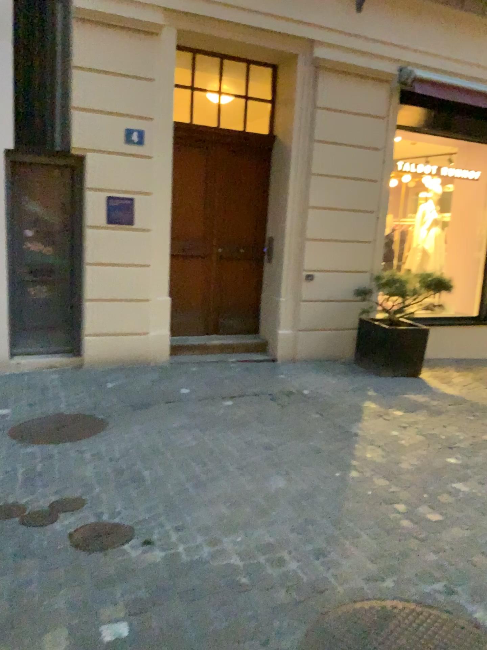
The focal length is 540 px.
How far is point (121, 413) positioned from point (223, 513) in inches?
73.3

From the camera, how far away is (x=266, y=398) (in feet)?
16.4

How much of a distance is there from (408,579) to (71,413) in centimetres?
297

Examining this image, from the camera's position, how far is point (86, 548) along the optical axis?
2391 mm

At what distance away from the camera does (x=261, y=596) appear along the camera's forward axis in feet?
6.84

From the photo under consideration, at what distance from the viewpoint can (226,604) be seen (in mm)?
2033

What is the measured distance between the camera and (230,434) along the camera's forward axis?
13.1ft

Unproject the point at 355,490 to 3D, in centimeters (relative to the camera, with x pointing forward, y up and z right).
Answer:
(310, -98, 64)

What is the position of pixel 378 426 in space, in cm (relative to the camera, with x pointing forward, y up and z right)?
(433, -87, 108)

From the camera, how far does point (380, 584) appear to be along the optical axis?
85.8 inches

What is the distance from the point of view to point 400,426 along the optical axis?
4.36 metres

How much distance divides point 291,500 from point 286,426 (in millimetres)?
1293

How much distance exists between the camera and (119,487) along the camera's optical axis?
9.96 ft

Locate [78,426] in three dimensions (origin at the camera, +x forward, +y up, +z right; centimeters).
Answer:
(405, -81, -122)

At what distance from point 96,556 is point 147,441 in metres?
1.45

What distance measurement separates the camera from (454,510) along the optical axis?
2908 millimetres
